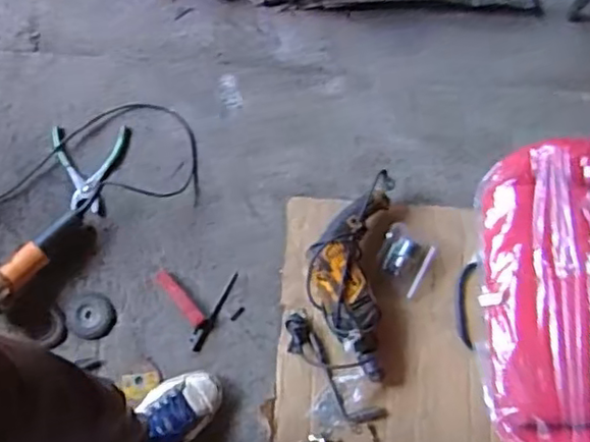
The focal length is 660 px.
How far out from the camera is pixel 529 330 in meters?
1.10

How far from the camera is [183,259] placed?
1.25 m

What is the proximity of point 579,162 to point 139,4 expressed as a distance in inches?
36.35

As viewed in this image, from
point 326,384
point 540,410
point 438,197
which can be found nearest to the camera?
point 540,410

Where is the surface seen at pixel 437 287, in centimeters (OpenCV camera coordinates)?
(27.2, 12.8, 127.1)

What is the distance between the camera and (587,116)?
1.41 m

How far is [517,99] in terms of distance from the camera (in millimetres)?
1408

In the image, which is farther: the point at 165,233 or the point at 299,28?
the point at 299,28

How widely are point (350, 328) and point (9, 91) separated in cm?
83.3

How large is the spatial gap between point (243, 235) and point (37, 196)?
16.15 inches

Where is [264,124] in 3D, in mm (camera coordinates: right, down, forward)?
(-63, -197, 1342)

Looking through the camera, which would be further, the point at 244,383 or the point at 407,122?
the point at 407,122

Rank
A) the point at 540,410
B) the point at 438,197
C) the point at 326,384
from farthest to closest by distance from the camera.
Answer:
the point at 438,197
the point at 326,384
the point at 540,410

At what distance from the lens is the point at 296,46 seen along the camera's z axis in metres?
1.39

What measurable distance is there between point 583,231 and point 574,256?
0.145 feet

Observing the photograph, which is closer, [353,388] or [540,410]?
[540,410]

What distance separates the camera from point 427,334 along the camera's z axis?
1260 millimetres

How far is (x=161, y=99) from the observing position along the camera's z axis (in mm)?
1324

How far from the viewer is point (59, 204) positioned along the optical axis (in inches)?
49.29

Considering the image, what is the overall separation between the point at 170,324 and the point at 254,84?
20.45 inches

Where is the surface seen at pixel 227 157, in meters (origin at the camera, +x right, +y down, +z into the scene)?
(-0.136, -0.129, 1.326)

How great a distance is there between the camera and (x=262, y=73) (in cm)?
136.9

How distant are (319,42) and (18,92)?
0.63m
